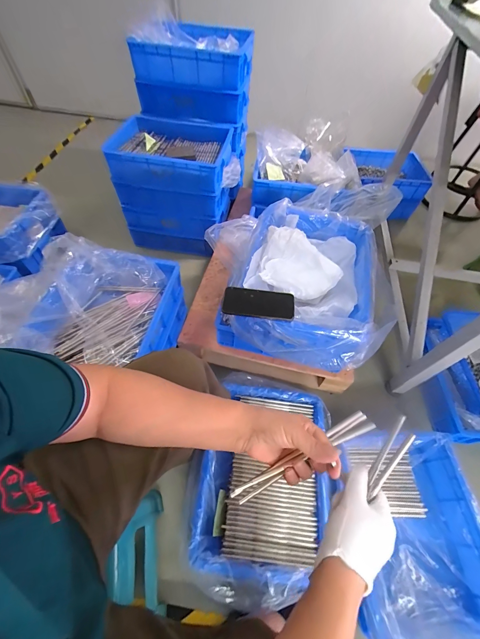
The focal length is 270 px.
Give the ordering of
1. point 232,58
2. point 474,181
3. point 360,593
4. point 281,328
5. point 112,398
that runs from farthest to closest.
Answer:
1. point 474,181
2. point 232,58
3. point 281,328
4. point 112,398
5. point 360,593

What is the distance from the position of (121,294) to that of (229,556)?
0.712 m

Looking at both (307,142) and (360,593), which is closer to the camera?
(360,593)

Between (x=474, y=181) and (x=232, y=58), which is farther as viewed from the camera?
(x=474, y=181)

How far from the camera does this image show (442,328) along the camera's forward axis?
3.086 ft

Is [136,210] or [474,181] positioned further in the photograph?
[474,181]

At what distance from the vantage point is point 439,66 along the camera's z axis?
91.1 cm

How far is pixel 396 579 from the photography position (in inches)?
25.44

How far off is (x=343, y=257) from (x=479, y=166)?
1.414m

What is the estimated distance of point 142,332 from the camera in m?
0.731

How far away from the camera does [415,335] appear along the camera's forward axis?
0.849 meters

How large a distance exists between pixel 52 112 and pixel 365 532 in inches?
118.21

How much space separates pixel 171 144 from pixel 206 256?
427mm

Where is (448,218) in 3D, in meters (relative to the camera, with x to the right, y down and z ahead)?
(1.168, -0.566, 1.530)

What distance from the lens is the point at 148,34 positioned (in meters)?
0.878

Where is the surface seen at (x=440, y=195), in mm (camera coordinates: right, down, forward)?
(612, -379, 834)

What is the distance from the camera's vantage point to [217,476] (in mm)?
738

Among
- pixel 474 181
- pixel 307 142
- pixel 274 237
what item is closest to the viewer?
pixel 274 237

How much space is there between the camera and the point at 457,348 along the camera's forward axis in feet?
2.116

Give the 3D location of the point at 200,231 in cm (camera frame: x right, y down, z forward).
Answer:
(-16.1, -35.7, 111.5)

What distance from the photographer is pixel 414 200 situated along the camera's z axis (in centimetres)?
134.9

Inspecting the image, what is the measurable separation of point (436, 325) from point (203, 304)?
0.820 metres

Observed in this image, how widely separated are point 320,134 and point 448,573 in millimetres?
1420
